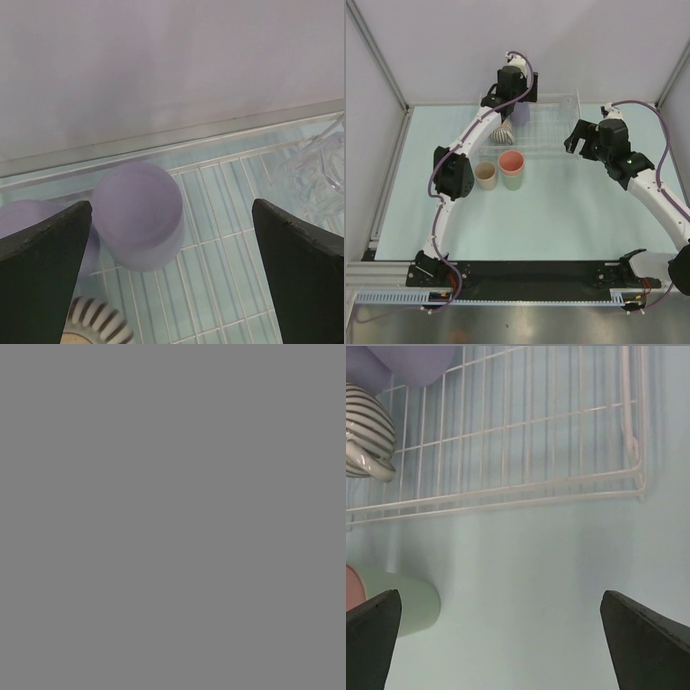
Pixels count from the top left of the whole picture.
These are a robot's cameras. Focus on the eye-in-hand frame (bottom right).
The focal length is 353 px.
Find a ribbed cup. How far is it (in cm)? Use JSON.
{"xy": [346, 418], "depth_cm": 35.6}
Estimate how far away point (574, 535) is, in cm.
35.5
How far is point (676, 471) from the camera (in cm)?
31.9
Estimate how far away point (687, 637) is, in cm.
9.3
